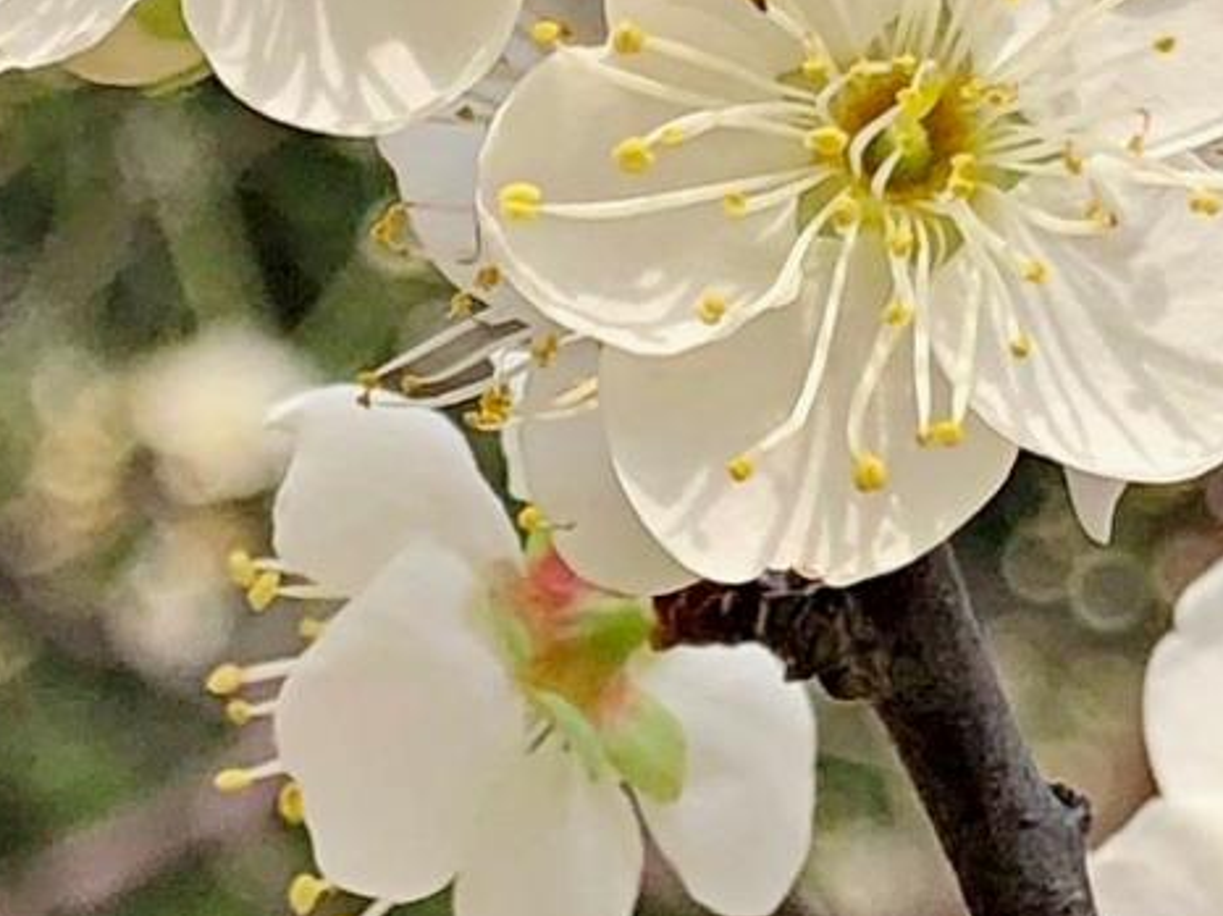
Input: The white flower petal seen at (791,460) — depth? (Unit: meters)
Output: 0.120
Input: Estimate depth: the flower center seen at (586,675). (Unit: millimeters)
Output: 139
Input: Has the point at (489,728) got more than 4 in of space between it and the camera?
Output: yes
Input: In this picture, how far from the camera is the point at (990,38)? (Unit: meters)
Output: 0.129
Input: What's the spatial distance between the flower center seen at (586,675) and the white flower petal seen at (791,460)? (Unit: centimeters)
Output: 2.2
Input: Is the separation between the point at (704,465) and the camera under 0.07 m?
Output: no
